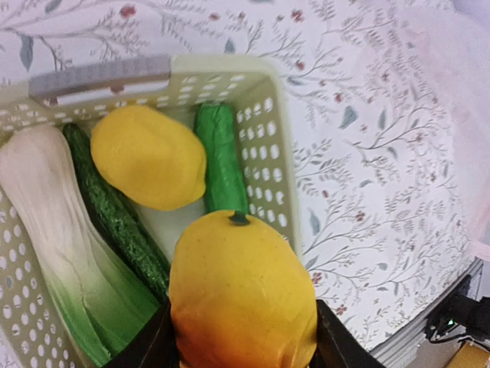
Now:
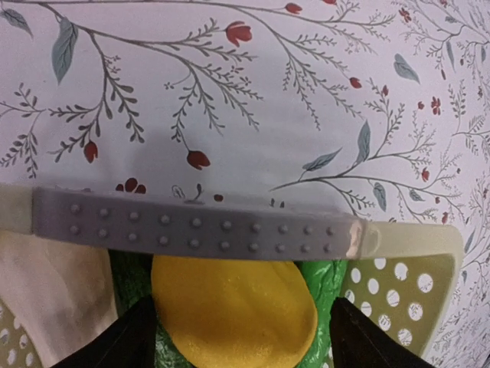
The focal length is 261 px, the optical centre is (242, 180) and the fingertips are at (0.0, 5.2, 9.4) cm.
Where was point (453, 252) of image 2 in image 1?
[260, 70]
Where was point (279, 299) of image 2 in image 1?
[171, 133]
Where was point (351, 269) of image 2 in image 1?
[238, 130]
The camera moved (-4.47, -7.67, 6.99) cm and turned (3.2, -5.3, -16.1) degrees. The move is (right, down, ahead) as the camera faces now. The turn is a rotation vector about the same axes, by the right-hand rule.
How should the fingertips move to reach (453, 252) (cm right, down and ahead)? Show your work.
Same point in image 1: (260, 70)
Lens distortion: too large to triangulate
Depth ≈ 7.5 cm
Right of the camera ≈ 8.1 cm
Down from the camera ≈ 2.8 cm
From the fingertips = (right, down, depth) - fingertips = (8.1, 2.8, 7.5) - (0.0, 5.2, 9.4) = (8.1, -2.4, -1.9) cm
Would the fingertips close on that exact spot? no
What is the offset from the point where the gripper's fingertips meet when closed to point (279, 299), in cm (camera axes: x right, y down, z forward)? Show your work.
Same point in image 1: (171, 133)
Lens distortion: significant, but it mostly cancels in the depth
Without the rotation = (171, 133) rotated by (-3.2, 5.3, 16.1) degrees = (210, 134)
Shift in y = 134 - 299 = -165 px
Pixels from centre = 134 - 180 = -46 px
Depth = (focal length * move down - pixels from centre * move ahead) / shift = (261 * (-7.67) - (-46) * 6.99) / (-165) = (-2001.87 - (-321.54)) / (-165) = -1680.33 / (-165) = 10.2 cm
Right of the camera ≈ 1.6 cm
Down from the camera ≈ 5.0 cm
From the fingertips = (right, down, depth) - fingertips = (1.6, 5.0, 10.2) - (0.0, 5.2, 9.4) = (1.6, -0.2, 0.8) cm
Would the fingertips close on that exact spot? maybe
